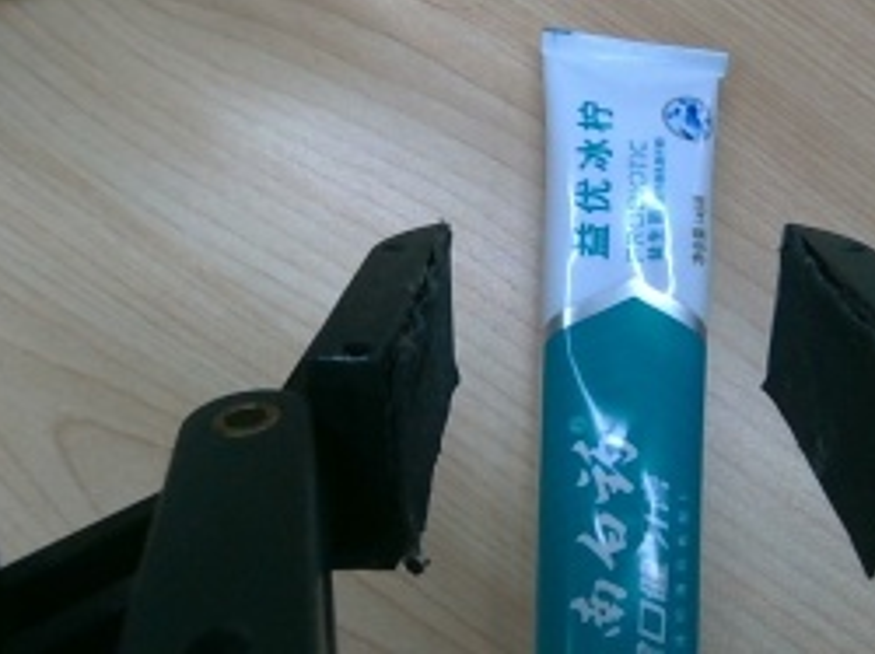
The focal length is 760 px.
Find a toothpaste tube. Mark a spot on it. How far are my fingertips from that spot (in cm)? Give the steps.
Where the fingertips would meet: pixel (612, 278), depth ≈ 11.2 cm
Toothpaste tube: pixel (631, 89), depth ≈ 18.0 cm
Forward = object depth - fingertip depth = 18.0 - 11.2 = 6.8 cm
Right of the fingertips ≈ 1.0 cm
Down from the fingertips ≈ -4.1 cm
Distance = √(forward² + right² + down²) = √(6.8² + 1.0² + (-4.1)²) = 8.0 cm
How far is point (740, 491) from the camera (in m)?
0.171
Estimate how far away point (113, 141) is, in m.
0.179
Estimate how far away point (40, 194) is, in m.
0.174
